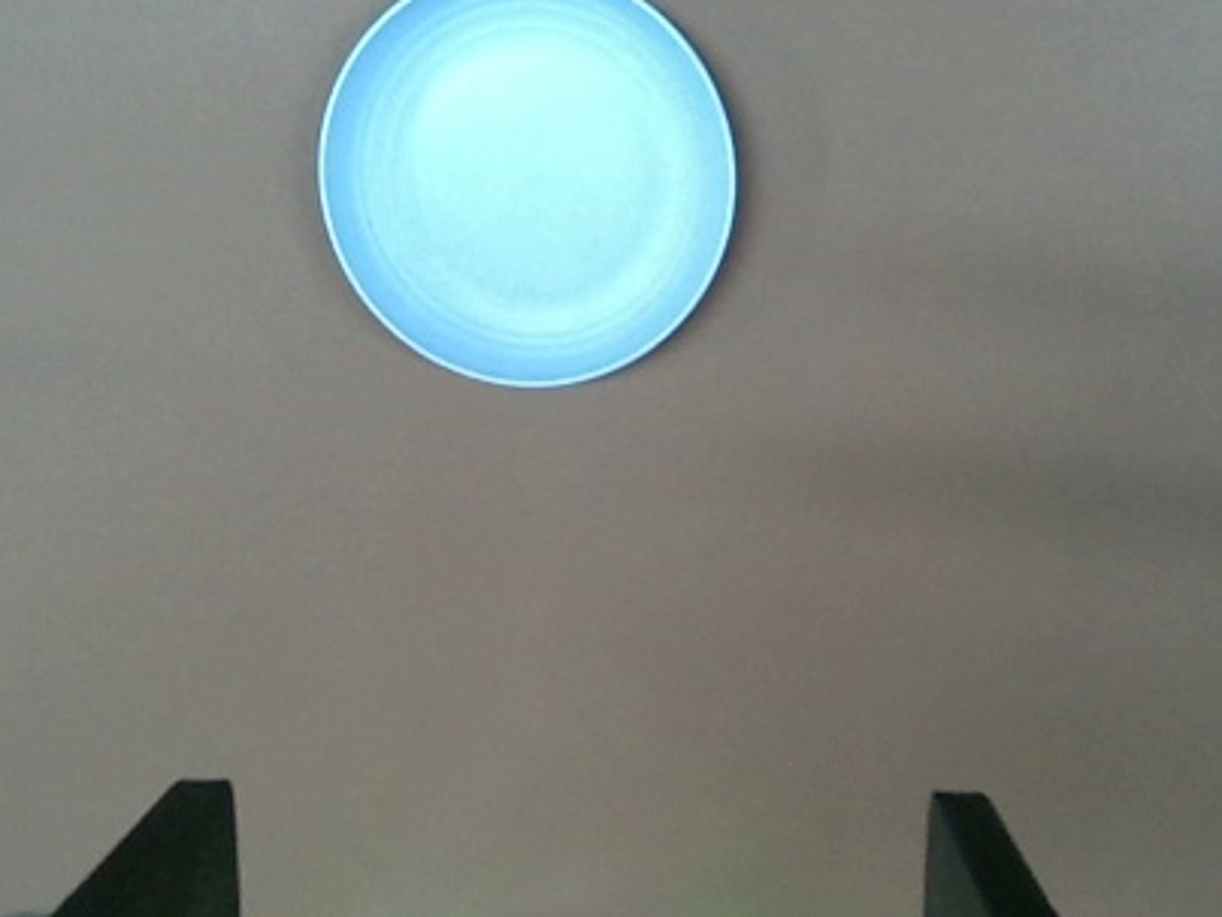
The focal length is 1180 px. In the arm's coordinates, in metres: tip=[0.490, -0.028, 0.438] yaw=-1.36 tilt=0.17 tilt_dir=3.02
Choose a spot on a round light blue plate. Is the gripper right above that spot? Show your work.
Round light blue plate: at (530, 174)
Going straight down, the gripper lands at: (684, 322)
Error right in the image ≈ -0.074 m
Error up in the image ≈ 0.075 m
Image right, in the arm's axes = (cos(yaw), sin(yaw)) = (cos(-1.36), sin(-1.36)) = (0.209, -0.978)
Image up, in the arm's axes = (-sin(yaw), cos(yaw)) = (0.978, 0.209)
Move = error right × image right + error up × image up = -0.074 × (0.209, -0.978) + 0.075 × (0.978, 0.209) = (0.058, 0.088) m
Goal = tip + move = (0.490, -0.028) + (0.058, 0.088) = (0.548, 0.060) m
Length of the move = √(0.058² + 0.088²) = 0.105 m
Lined up (within 0.02 m)? 0.105 ≥ 0.02, so no
